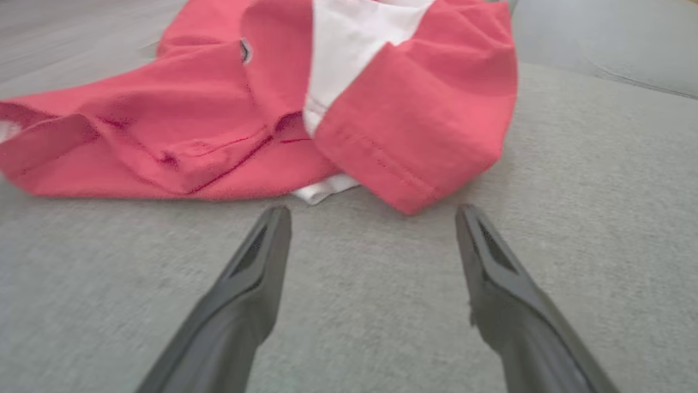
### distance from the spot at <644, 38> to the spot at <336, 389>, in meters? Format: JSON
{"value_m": 0.808}

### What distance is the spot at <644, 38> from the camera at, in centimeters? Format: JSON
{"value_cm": 67.4}

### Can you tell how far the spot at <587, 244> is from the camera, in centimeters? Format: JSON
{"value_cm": 20.1}

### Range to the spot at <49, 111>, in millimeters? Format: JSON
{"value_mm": 205}

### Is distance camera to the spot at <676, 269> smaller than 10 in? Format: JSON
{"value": true}

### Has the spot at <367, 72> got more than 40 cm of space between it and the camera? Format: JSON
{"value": false}

